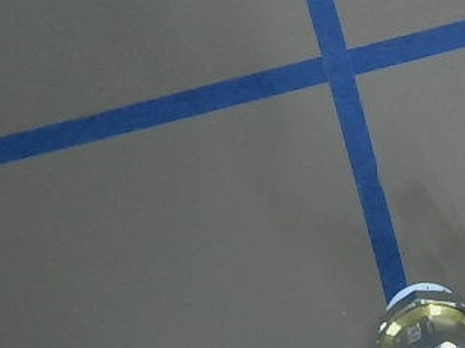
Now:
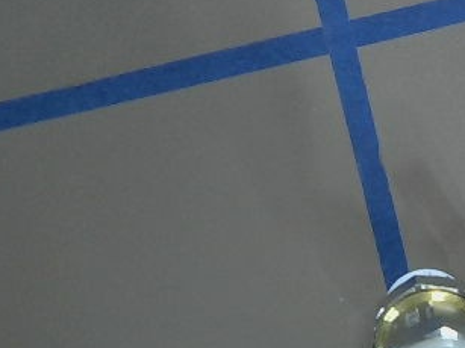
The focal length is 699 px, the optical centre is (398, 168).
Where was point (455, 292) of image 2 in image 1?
[452, 306]
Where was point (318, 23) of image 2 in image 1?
[318, 53]
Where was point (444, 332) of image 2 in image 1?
[445, 346]
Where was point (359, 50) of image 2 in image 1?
[358, 78]
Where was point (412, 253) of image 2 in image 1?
[410, 268]
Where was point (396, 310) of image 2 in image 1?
[397, 325]
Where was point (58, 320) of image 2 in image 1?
[73, 339]
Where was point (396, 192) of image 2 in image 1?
[394, 211]
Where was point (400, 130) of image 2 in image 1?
[397, 153]
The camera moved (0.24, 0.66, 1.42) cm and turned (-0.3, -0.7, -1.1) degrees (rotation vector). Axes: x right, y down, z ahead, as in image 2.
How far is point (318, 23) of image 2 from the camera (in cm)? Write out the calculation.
Same point in image 1: (318, 53)
Lens distortion: small
With the camera's turn undone = (318, 53) rotated by (0.3, 0.7, 1.1) degrees = (329, 48)
Shift in y = 48 - 23 = 25 px
Pixels from centre = 48 - 168 = -120 px
Depth = (focal length × move down - pixels from centre × move ahead) / shift = (699 × 0.66 - (-120) × 1.42) / 25 = (461.34 - (-170.4)) / 25 = 631.74 / 25 = 25.3 cm
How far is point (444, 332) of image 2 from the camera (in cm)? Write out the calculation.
Same point in image 1: (445, 346)
Lens distortion: small
With the camera's turn undone = (445, 346) rotated by (0.3, 0.7, 1.1) degrees = (450, 343)
Shift in y = 343 - 332 = 11 px
Pixels from centre = 343 - 168 = 175 px
Depth = (focal length × move down - pixels from centre × move ahead) / shift = (699 × 0.66 - 175 × 1.42) / 11 = (461.34 - 248.5) / 11 = 212.84 / 11 = 19.3 cm
